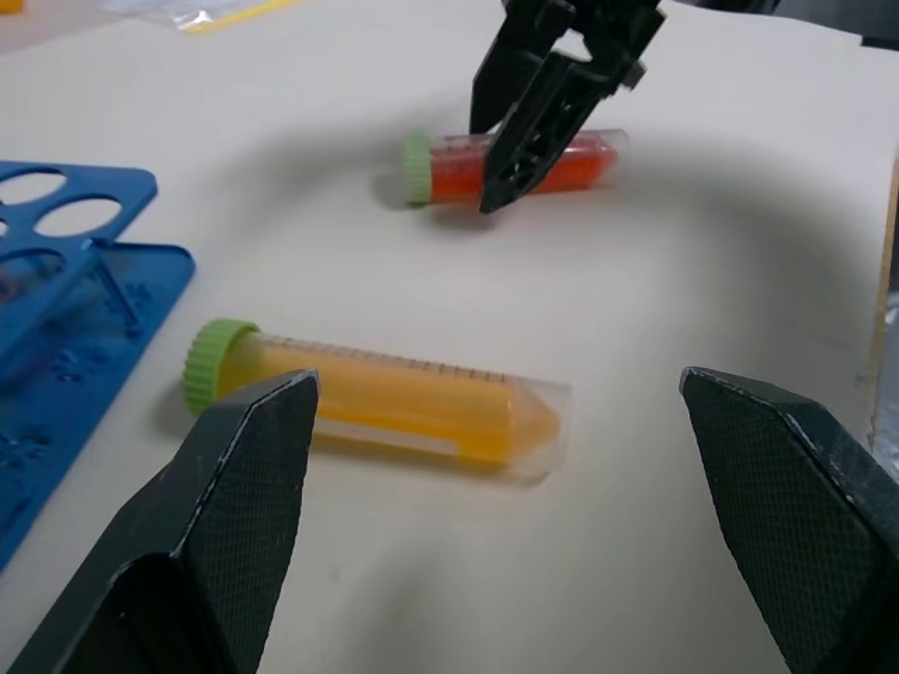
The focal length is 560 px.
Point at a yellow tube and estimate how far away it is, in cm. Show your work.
Position in the image: (378, 402)
Endpoints: (186, 365), (563, 439)
Span in pixels = sqrt((563 - 186)**2 + (439 - 365)**2) = 384 px
Physical span ~ 12.1 cm
Depth = focal length * physical span / span in pixels = 560 * 12.1 / 384 = 17.6 cm
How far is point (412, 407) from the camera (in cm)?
17.1
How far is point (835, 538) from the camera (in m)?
0.06
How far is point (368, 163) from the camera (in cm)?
30.5
